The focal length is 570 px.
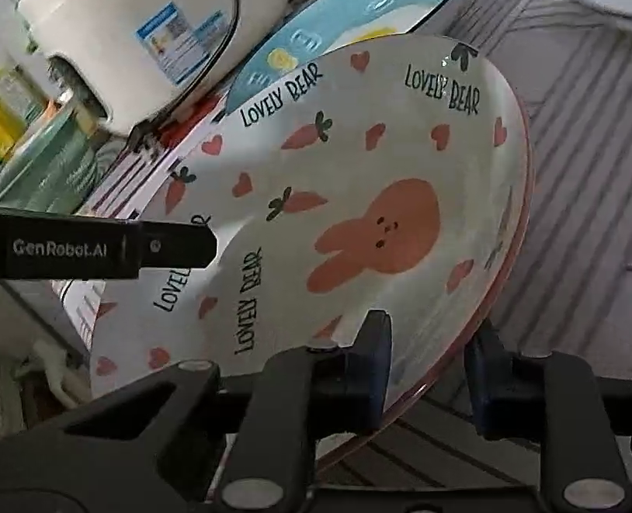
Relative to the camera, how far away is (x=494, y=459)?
0.14 m

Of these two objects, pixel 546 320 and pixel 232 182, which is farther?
pixel 232 182

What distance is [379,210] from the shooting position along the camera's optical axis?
0.20m

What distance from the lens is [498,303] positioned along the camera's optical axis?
0.18 m

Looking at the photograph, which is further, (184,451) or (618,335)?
(618,335)

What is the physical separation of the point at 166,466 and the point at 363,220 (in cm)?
14.6

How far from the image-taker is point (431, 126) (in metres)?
0.20

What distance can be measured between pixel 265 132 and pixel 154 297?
0.09 meters

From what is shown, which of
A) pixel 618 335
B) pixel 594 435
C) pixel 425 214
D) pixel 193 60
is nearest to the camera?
pixel 594 435

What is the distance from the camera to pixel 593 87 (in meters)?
0.22

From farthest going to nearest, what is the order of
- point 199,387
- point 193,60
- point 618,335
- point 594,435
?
point 193,60 > point 618,335 > point 199,387 > point 594,435

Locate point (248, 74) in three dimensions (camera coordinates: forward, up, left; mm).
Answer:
(421, 136, 54)

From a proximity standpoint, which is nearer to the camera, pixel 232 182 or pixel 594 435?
pixel 594 435

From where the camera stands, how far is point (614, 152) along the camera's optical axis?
186 mm

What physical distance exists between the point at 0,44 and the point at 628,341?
1856 millimetres

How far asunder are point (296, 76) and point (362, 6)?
225 mm

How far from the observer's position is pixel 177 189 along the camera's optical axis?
0.26m

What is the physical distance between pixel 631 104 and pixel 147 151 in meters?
0.45

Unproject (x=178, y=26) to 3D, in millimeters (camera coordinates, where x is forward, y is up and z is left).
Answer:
(498, 207, 133)

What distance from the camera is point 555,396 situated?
79mm

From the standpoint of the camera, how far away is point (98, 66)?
0.50 m

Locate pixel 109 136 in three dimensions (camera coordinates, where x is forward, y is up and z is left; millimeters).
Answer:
(687, 143, 264)

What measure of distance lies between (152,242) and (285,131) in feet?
0.26
